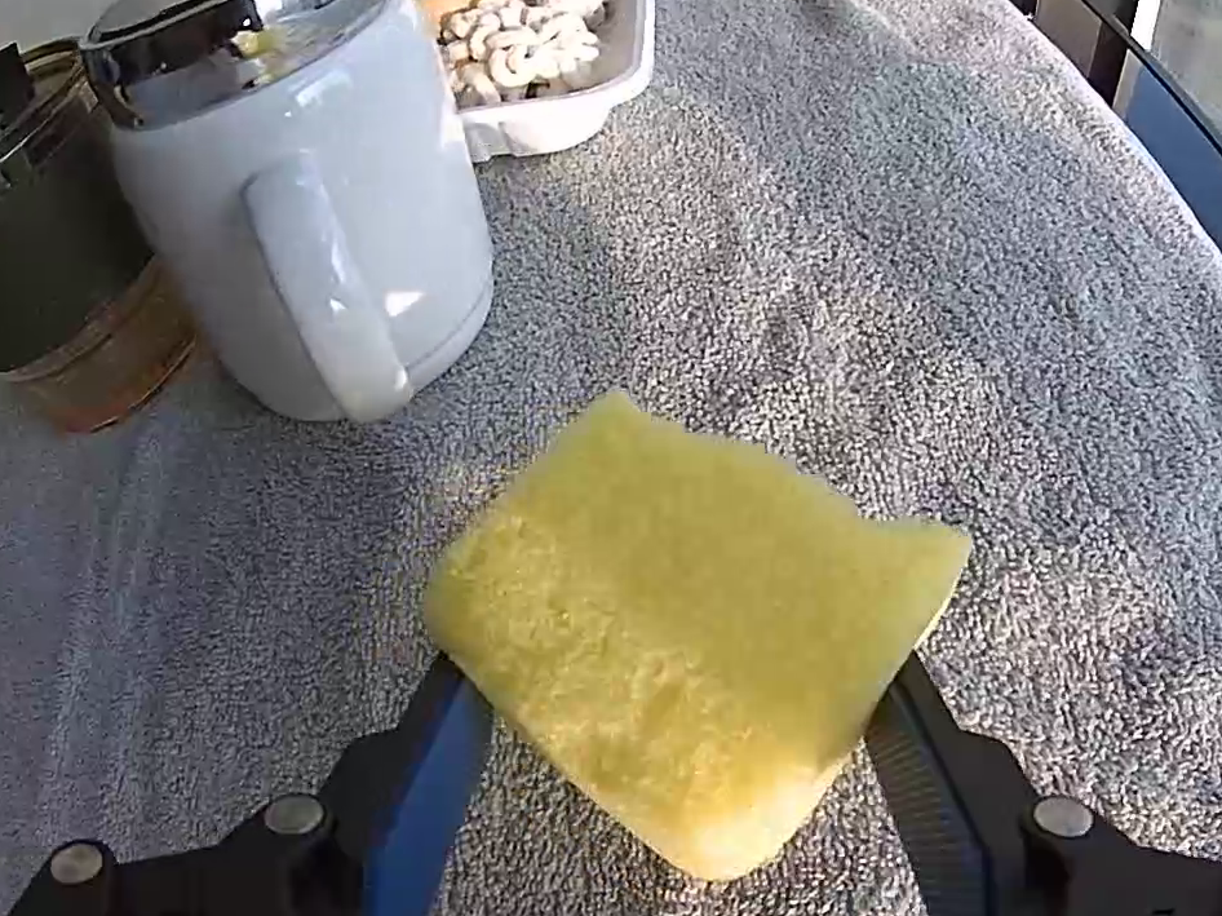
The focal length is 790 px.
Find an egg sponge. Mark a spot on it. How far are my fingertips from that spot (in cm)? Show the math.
Where the fingertips would meet: pixel (681, 680), depth ≈ 12.9 cm
Egg sponge: pixel (668, 605), depth ≈ 10.8 cm
Forward = object depth − fingertip depth = 10.8 − 12.9 = -2.1 cm
Right of the fingertips ≈ -0.2 cm
Down from the fingertips ≈ -1.7 cm
Total distance = √(forward² + right² + down²) = √((-2.1)² + (-0.2)² + (-1.7)²) = 2.7 cm
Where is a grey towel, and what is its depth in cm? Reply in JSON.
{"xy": [868, 238], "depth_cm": 23.0}
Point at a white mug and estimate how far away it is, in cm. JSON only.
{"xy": [295, 168], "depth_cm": 13.5}
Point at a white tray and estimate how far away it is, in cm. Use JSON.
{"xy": [624, 62], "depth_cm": 25.5}
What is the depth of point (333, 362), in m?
0.142
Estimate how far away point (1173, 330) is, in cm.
20.3
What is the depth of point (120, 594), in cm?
17.4
